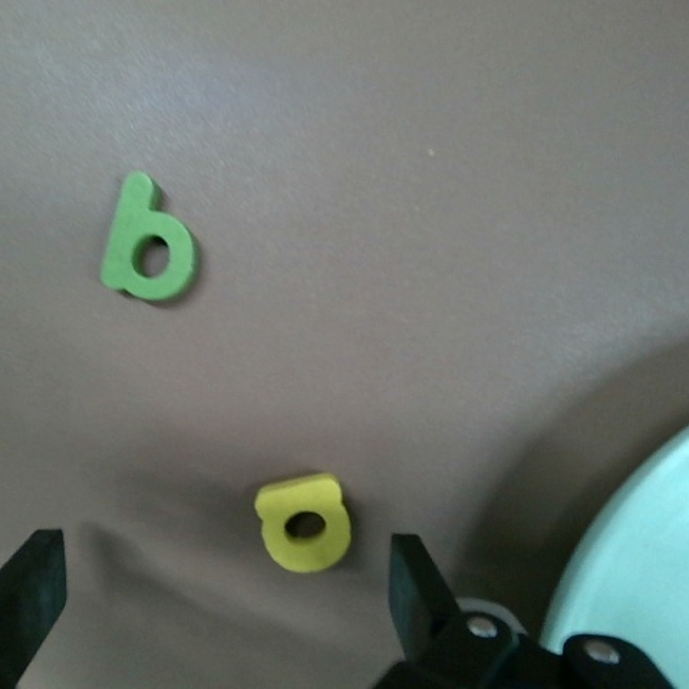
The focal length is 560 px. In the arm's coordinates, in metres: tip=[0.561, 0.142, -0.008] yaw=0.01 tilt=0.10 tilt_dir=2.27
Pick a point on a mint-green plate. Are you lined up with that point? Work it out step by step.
Mint-green plate: at (643, 580)
Where the gripper would land: (232, 549)
Offset right in the picture ≈ 0.112 m
Offset up in the picture ≈ -0.004 m
Picture right, in the arm's axes = (cos(yaw), sin(yaw)) = (cos(0.01), sin(0.01)) = (1.000, 0.010)
Picture up, in the arm's axes = (-sin(yaw), cos(yaw)) = (-0.010, 1.000)
Move = offset right × picture right + offset up × picture up = 0.112 × (1.000, 0.010) + (-0.004) × (-0.010, 1.000) = (0.112, -0.003) m
Goal = tip + move = (0.561, 0.142) + (0.112, -0.003) = (0.673, 0.139) m
Distance to move = √(0.112² + (-0.003)²) = 0.112 m
Lined up (within 0.02 m)? 0.112 ≥ 0.02, so no
